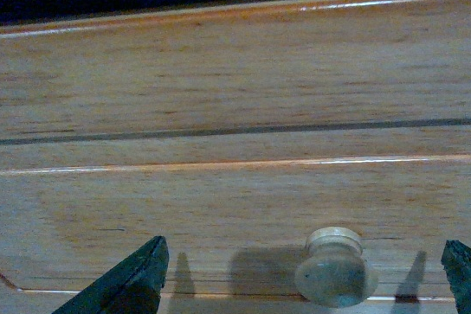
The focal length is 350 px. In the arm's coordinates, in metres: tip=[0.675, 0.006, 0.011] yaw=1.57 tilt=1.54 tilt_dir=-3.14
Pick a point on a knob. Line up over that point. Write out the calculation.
Knob: at (335, 272)
Going straight down, the gripper lands at: (303, 251)
Gap right in the image ≈ 0.010 m
Gap up in the image ≈ 0.000 m
Image right, in the arm's axes = (cos(yaw), sin(yaw)) = (cos(1.57), sin(1.57)) = (0.001, 1.000)
Image up, in the arm's axes = (-sin(yaw), cos(yaw)) = (-1.000, 0.001)
Move = gap right × image right + gap up × image up = 0.010 × (0.001, 1.000) + 0.000 × (-1.000, 0.001) = (0.000, 0.010) m
Goal = tip + move = (0.675, 0.006) + (0.000, 0.010) = (0.675, 0.016) m
Distance to move = √(0.000² + 0.010²) = 0.010 m
Lined up before the move (within 0.02 m)? 0.010 < 0.02, so yes
